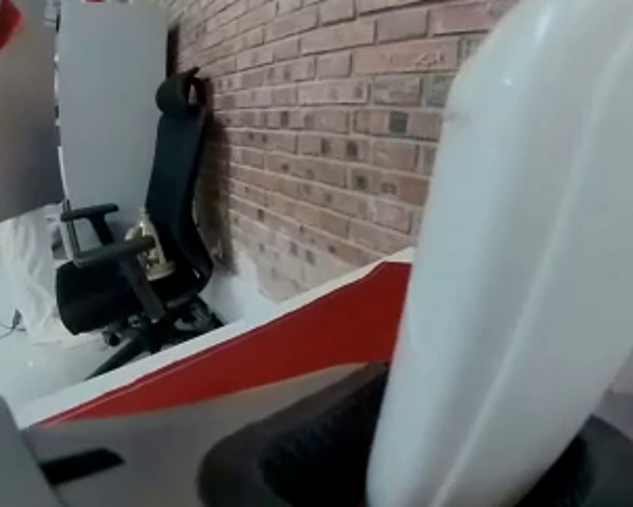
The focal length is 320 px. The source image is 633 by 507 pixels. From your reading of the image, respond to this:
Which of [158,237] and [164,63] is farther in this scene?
[164,63]

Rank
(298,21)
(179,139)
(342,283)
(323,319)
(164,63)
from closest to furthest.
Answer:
(323,319) < (342,283) < (298,21) < (179,139) < (164,63)

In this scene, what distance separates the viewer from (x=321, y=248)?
32.12 inches

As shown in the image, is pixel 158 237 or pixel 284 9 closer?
pixel 284 9

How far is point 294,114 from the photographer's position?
753 millimetres

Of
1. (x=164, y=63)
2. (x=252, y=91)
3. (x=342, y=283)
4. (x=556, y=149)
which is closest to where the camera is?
(x=556, y=149)

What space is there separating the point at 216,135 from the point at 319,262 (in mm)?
670

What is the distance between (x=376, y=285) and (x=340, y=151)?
336 millimetres

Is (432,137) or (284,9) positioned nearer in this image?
(432,137)

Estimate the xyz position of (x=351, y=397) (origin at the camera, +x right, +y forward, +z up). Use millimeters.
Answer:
(8, 89, -41)

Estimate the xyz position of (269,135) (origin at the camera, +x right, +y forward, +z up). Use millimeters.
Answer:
(-140, 868, 318)

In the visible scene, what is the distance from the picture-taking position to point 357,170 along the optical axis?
636 mm

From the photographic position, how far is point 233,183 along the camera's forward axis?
113.3 cm

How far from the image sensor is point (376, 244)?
0.653m

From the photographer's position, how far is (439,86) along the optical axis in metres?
0.432

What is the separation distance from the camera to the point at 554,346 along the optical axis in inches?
1.61

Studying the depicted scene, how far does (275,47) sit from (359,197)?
474mm

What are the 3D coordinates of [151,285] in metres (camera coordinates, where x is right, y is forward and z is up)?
(-0.560, 1.113, -0.115)

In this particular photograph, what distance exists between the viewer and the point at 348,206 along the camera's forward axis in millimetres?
687

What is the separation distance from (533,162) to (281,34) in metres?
0.877

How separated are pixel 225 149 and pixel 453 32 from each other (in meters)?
0.910

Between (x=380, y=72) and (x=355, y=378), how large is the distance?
0.563m

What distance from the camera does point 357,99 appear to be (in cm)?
57.9
